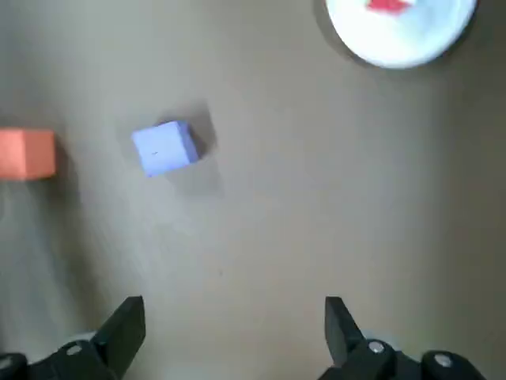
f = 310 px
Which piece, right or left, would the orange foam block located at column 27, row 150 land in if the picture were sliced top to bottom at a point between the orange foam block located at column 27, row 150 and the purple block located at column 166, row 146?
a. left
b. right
a
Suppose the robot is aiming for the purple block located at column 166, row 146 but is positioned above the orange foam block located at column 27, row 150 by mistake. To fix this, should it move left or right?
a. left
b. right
b
